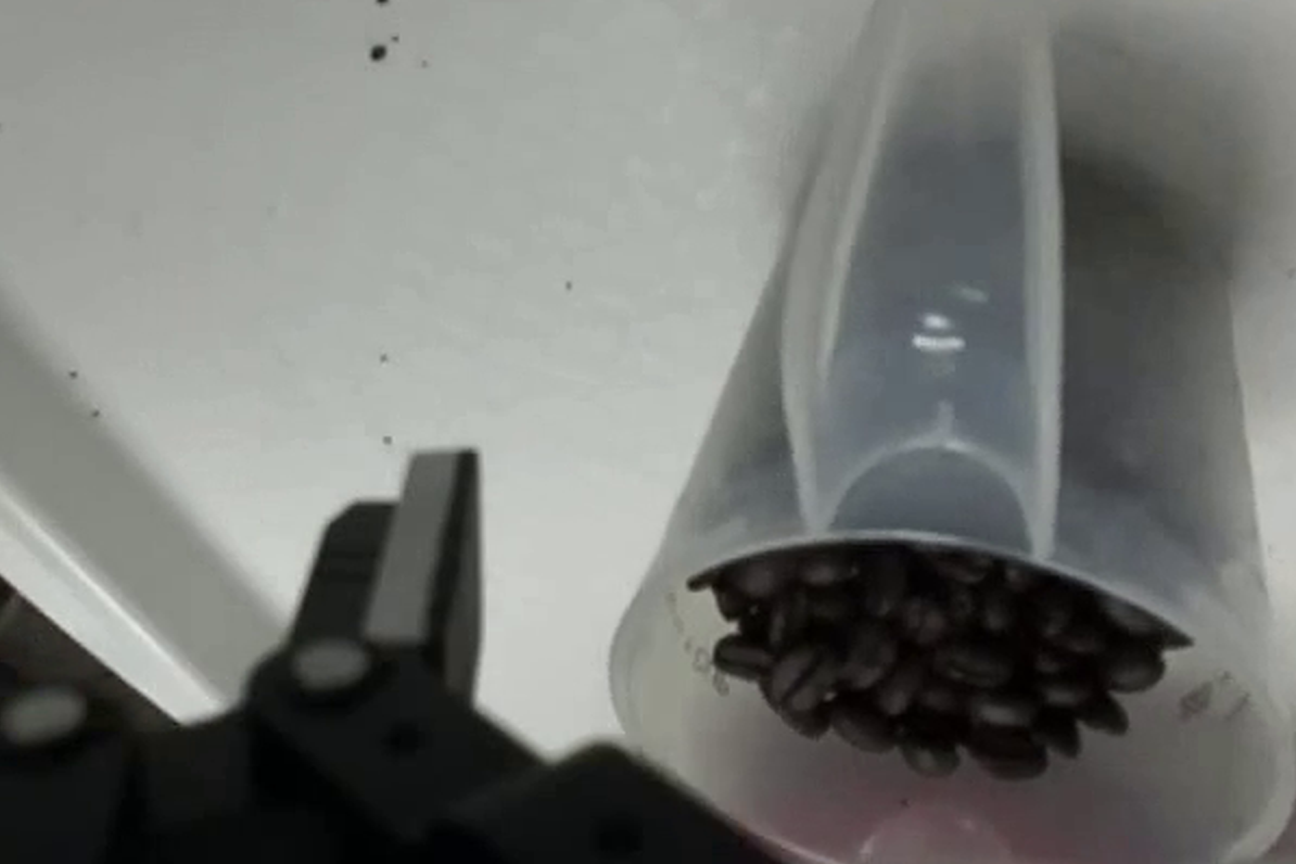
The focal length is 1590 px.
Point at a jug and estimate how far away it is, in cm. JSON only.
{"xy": [945, 420], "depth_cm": 17.4}
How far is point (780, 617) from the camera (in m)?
0.22
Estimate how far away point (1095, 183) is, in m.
0.24
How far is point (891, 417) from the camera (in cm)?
17.7
